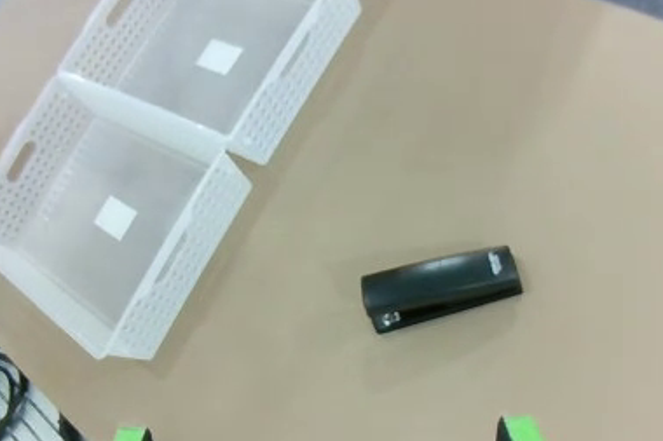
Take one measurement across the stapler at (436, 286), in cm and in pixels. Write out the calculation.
Physical span ≈ 11.3 cm
Edge pixels: (366, 307), (515, 264)
Span in the image = √((515 − 366)² + (307 − 264)²) = 155 px
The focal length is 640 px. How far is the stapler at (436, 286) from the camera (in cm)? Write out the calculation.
Distance from the camera = focal length × physical span / span in the image = 640 × 11.3 / 155 = 46.7 cm
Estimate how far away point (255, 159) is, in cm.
58.1
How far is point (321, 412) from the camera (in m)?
0.498
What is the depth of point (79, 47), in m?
0.671
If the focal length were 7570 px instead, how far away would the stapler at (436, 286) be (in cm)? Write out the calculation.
Distance from the camera = focal length × physical span / span in the image = 7570 × 11.3 / 155 = 551.9 cm
